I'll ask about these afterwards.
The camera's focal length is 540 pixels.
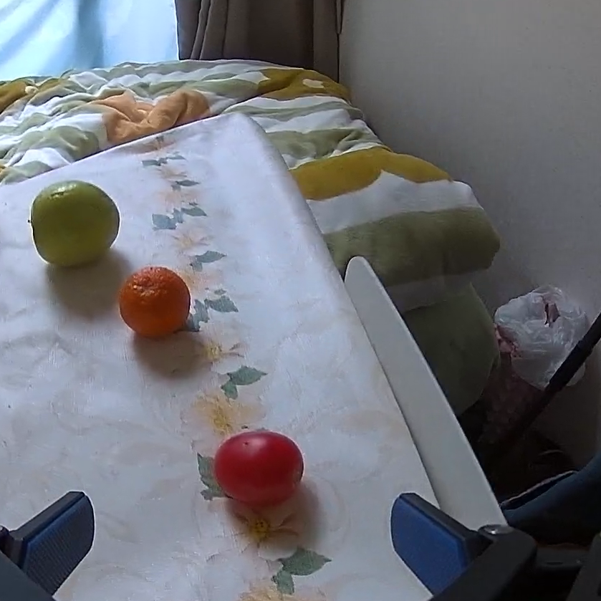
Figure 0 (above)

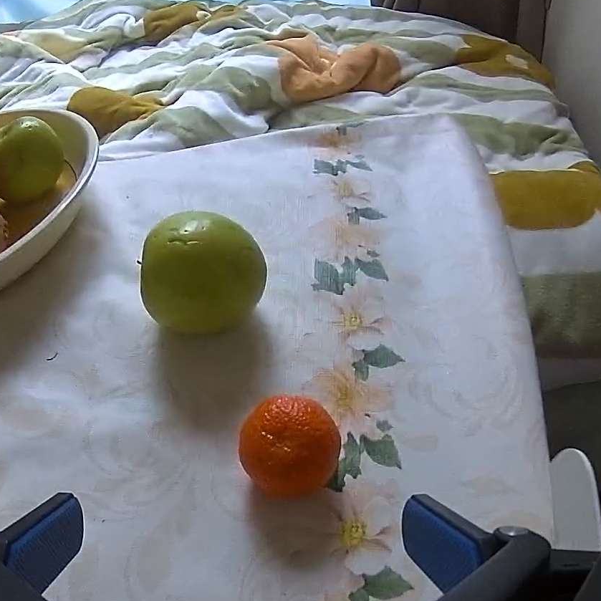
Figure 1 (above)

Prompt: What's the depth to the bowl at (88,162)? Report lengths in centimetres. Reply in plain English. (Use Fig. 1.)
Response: The bowl at (88,162) appears at a camera distance of 27.4 cm.

